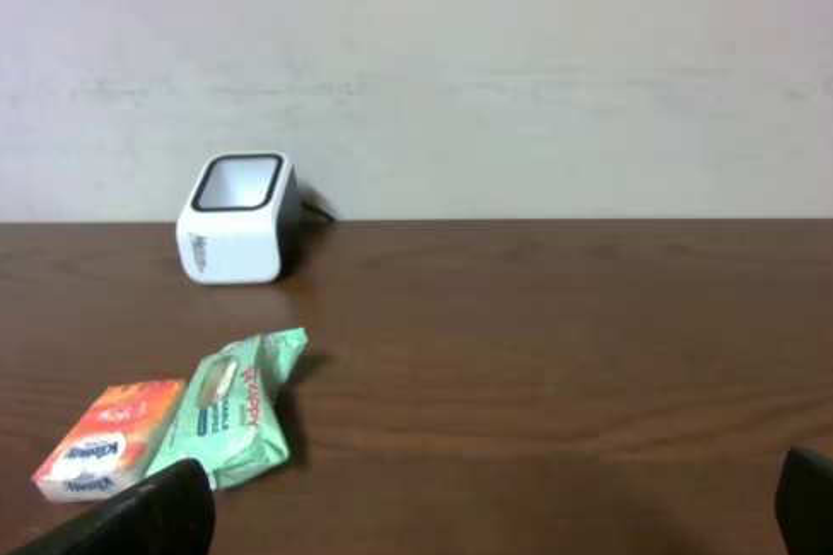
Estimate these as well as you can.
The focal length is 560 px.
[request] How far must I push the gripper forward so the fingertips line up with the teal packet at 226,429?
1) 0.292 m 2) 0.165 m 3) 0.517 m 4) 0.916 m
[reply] 2)
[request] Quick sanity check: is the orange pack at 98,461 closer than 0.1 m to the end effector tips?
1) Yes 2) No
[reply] 2)
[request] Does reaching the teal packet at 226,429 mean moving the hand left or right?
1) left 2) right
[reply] 1)
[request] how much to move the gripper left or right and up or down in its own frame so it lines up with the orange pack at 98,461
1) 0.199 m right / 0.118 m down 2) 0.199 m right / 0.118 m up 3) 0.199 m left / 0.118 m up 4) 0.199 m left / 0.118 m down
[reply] 4)
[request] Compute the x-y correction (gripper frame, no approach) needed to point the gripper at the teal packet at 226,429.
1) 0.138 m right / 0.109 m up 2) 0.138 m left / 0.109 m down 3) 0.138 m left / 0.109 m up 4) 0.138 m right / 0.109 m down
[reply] 2)
